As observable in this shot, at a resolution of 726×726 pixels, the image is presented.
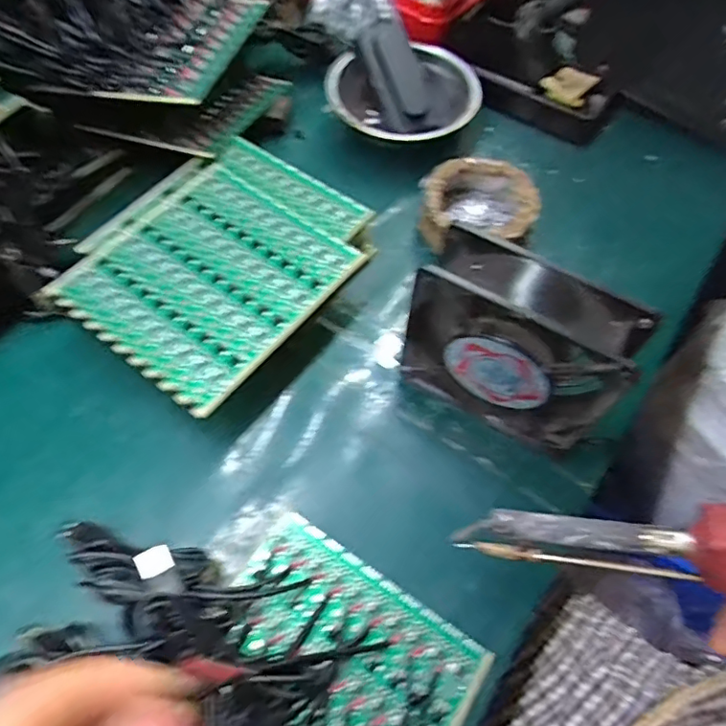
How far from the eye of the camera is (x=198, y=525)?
326 millimetres

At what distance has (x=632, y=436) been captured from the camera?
2.864 ft

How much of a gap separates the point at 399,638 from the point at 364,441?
116 mm

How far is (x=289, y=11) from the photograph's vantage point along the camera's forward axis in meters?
0.538

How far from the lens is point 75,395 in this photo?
14.13 inches

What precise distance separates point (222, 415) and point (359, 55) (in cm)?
33.5

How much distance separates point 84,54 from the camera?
0.386 meters

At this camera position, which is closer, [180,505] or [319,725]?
[319,725]

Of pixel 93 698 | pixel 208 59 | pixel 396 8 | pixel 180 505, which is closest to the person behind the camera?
pixel 93 698

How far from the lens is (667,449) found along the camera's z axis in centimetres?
83.5

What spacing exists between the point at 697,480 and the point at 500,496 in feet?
2.065

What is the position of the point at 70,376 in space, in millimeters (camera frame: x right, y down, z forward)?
(-196, 9, 364)

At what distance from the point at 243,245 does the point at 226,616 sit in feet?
0.761

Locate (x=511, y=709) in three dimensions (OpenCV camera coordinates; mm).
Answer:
(105, 243, 381)

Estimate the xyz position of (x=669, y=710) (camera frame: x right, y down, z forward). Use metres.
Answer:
(0.211, 0.239, 0.374)

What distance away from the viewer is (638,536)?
23.0 cm

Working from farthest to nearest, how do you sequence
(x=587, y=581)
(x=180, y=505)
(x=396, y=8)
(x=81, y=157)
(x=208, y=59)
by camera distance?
(x=587, y=581), (x=396, y=8), (x=81, y=157), (x=208, y=59), (x=180, y=505)

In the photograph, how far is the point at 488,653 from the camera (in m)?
0.296

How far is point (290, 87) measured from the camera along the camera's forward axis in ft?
1.586

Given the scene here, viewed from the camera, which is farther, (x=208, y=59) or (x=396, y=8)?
(x=396, y=8)

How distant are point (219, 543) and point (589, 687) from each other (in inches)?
10.92

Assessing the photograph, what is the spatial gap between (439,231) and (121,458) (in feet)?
0.880

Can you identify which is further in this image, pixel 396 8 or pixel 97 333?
pixel 396 8
